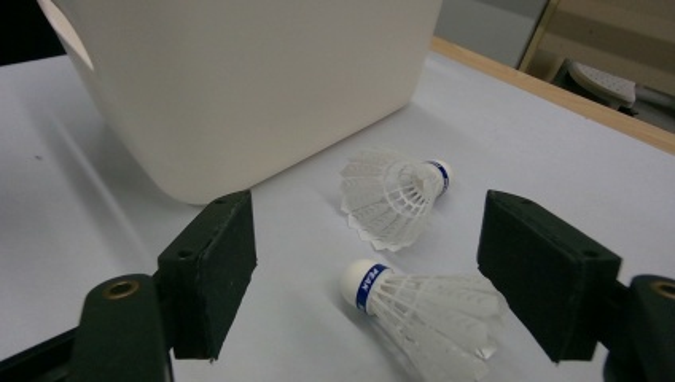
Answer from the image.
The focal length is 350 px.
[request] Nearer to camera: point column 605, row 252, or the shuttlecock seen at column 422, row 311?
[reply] point column 605, row 252
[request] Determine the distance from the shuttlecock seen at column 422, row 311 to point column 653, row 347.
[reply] 0.099 meters
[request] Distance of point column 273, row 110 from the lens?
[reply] 0.204 meters
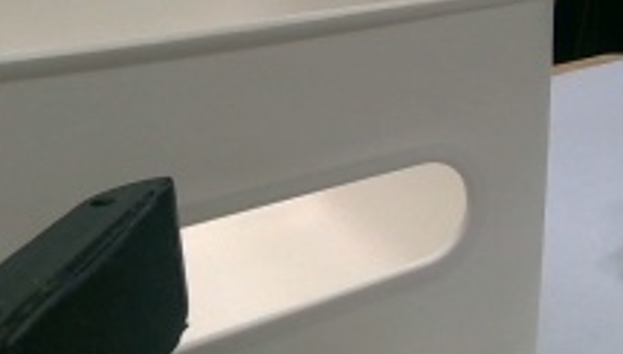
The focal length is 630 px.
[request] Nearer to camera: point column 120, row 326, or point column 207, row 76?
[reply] point column 120, row 326
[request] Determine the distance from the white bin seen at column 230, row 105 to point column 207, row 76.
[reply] 0.007 meters
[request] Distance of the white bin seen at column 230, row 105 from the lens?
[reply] 0.120 meters
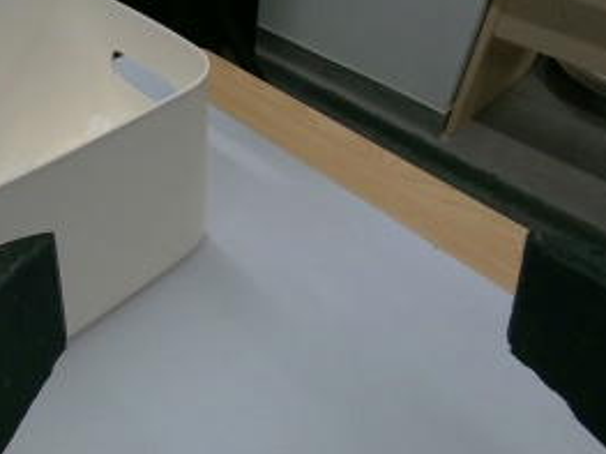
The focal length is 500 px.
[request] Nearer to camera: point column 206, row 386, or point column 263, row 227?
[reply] point column 206, row 386
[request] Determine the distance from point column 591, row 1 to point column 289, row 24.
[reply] 0.829 meters
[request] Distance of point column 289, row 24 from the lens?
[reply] 1.622 meters
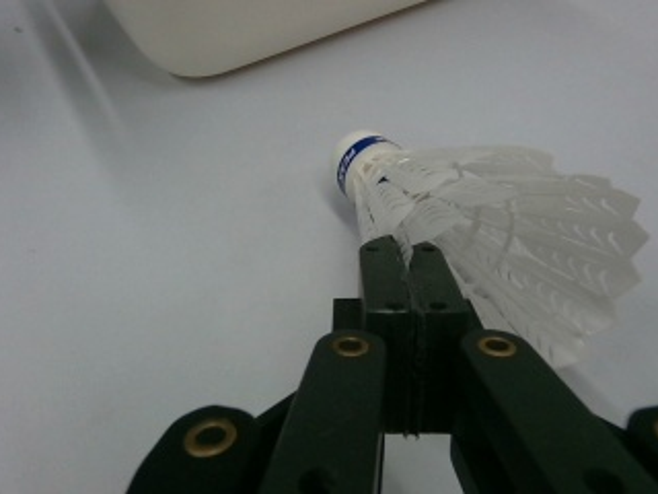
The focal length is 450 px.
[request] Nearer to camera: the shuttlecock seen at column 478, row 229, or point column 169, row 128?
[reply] the shuttlecock seen at column 478, row 229
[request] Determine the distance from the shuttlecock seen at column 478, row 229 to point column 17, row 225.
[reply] 0.174 meters
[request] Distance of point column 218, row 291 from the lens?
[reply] 0.156 meters
